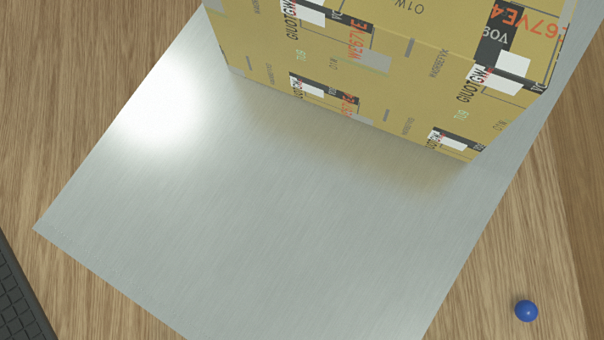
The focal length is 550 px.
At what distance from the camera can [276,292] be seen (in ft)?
1.327

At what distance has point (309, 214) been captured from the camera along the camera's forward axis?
418mm

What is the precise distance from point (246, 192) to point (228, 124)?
0.190 feet

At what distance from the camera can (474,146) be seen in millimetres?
386

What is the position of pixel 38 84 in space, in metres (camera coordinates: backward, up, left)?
(-0.858, 0.136, 0.419)

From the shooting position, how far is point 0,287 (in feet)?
2.515

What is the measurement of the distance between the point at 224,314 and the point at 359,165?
15.1 centimetres

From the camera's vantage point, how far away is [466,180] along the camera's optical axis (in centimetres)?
42.0

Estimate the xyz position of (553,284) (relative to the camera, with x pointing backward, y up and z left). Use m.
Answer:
(-0.761, -0.157, -0.345)

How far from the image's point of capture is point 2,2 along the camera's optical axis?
2.938 feet

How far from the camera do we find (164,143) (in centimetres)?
43.5

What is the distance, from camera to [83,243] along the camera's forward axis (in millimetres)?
418

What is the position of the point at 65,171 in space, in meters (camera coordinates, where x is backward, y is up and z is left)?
(-0.822, -0.003, 0.359)

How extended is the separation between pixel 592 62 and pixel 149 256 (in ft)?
5.677

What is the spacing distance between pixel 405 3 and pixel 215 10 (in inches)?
4.95

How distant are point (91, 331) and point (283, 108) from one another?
0.512 meters

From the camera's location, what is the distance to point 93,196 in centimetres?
42.6
